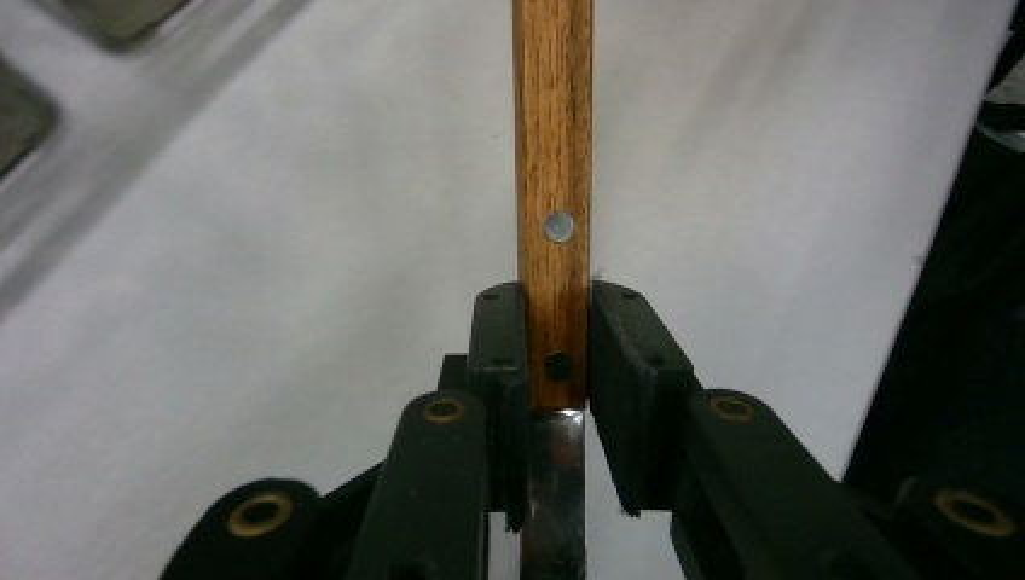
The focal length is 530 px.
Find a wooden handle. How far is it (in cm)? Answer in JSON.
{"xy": [552, 42], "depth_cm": 8.4}
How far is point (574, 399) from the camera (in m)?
0.092
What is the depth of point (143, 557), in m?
0.122
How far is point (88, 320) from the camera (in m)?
0.133
